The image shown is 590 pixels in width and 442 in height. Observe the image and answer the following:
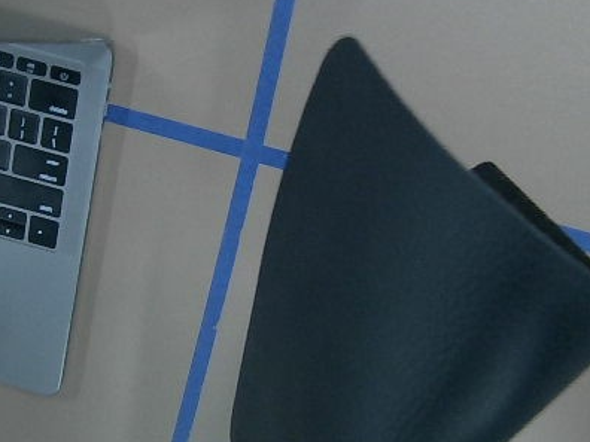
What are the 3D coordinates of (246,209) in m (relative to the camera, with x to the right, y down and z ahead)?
(-0.027, -0.006, 0.378)

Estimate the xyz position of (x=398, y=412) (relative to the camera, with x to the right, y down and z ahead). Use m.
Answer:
(0.019, 0.036, 0.128)

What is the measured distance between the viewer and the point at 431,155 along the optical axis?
0.126 m

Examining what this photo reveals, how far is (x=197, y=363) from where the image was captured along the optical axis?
1.319ft

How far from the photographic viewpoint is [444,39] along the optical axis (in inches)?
13.70

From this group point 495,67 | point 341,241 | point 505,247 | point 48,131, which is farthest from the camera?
point 48,131

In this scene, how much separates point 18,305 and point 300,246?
0.293 metres

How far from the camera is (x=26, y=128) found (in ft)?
1.225

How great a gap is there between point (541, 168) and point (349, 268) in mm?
246

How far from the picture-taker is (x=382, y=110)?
0.450 ft

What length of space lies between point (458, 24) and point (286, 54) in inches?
3.35

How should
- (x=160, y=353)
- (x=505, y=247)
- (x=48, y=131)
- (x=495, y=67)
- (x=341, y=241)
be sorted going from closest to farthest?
1. (x=505, y=247)
2. (x=341, y=241)
3. (x=495, y=67)
4. (x=48, y=131)
5. (x=160, y=353)

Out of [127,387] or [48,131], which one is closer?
[48,131]

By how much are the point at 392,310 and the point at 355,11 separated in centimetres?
25.1

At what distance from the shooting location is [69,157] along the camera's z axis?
1.230 feet

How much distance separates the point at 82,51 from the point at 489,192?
0.295 metres

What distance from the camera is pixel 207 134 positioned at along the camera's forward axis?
37.2 centimetres

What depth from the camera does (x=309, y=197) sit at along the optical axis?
16.1 cm

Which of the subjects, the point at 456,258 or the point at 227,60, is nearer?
the point at 456,258

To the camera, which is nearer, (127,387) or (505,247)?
(505,247)

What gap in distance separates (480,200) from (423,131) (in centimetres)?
1.7

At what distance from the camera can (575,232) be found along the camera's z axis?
361 millimetres

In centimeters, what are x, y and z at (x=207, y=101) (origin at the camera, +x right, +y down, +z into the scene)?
(-4.6, -6.3, 36.8)
